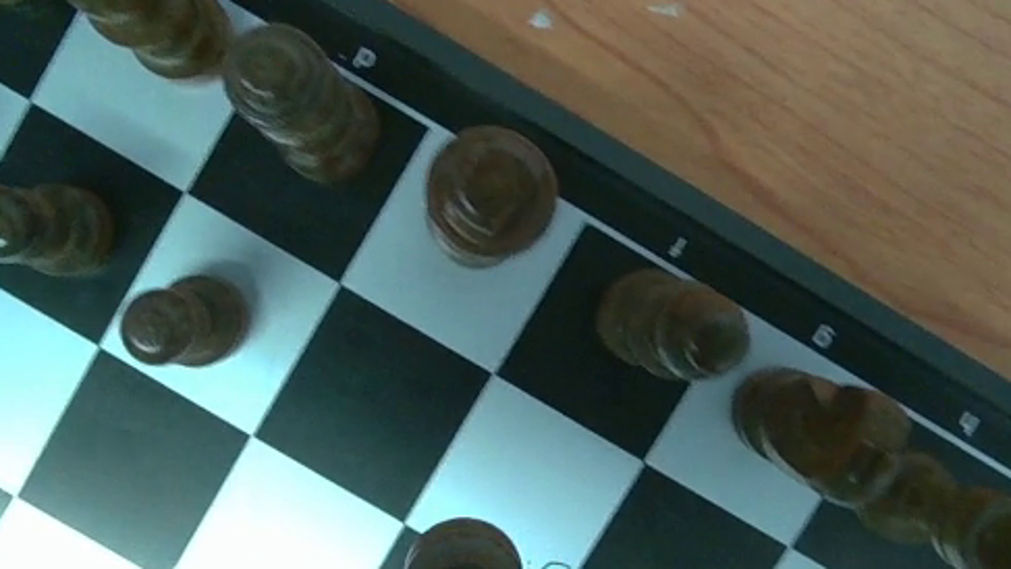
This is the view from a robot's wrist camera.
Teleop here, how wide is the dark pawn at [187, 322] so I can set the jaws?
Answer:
1.3 cm
